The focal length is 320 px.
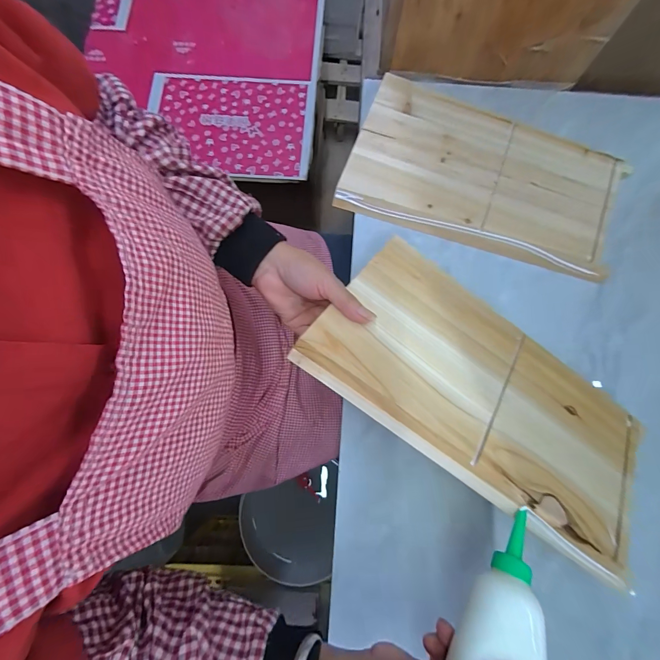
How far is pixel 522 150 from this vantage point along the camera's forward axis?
0.451 metres

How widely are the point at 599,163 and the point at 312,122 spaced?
2.097 ft

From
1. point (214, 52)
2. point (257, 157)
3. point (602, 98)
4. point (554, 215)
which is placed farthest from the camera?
point (214, 52)

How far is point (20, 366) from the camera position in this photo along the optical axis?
0.473 ft

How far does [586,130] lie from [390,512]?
611 mm

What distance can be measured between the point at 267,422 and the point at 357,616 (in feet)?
0.794

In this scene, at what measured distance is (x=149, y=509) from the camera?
0.188 metres

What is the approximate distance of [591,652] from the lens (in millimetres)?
352

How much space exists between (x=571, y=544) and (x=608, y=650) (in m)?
0.183

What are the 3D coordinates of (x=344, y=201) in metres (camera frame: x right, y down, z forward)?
(0.020, -0.178, 0.444)

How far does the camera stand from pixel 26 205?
0.475 ft

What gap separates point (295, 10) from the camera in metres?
0.876

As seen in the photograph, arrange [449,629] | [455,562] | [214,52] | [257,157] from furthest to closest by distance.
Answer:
[214,52]
[257,157]
[455,562]
[449,629]

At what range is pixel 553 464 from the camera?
316 millimetres

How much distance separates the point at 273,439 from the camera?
0.469 metres

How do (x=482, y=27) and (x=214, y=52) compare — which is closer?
(x=482, y=27)

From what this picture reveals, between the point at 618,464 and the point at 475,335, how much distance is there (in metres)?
0.193

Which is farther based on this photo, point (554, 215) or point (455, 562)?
point (554, 215)

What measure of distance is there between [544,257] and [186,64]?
3.215ft

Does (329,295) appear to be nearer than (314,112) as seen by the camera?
Yes

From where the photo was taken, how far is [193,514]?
933 mm

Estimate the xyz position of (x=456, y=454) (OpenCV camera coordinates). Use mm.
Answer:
(119, 118, 303)

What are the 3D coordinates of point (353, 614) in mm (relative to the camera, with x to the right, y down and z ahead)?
(25, 305, 344)
